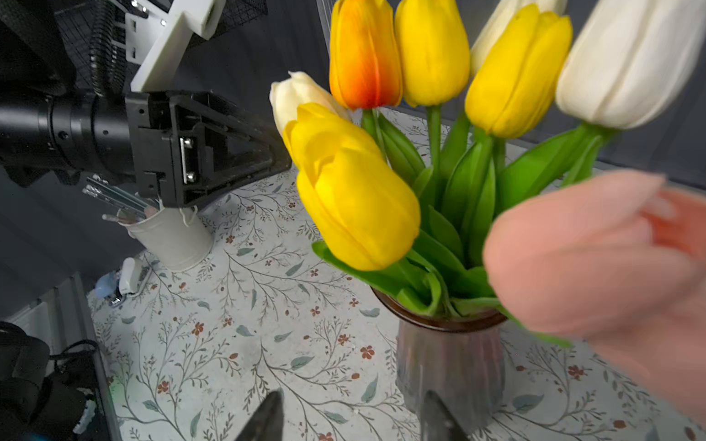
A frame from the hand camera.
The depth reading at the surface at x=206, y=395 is 377 millimetres.
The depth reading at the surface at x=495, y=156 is 154 millimetres.
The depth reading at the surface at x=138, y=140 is 191 millimetres.
